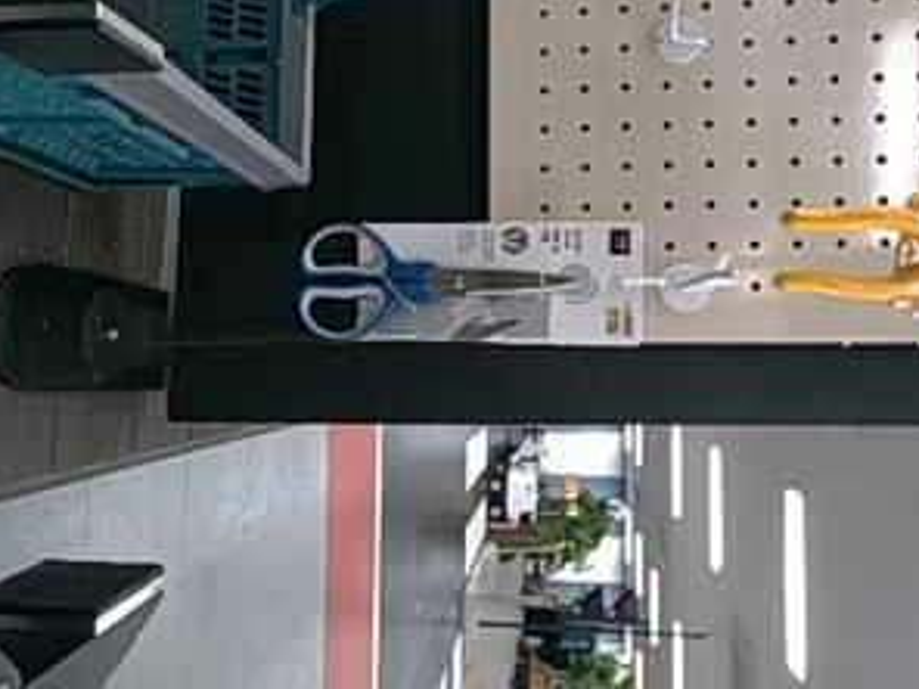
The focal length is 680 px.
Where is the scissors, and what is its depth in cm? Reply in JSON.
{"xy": [352, 296], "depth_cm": 41.2}
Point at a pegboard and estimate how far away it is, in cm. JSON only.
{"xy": [877, 88], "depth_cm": 46.5}
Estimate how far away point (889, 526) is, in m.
2.852
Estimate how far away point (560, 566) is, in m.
3.541
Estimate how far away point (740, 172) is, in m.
0.470
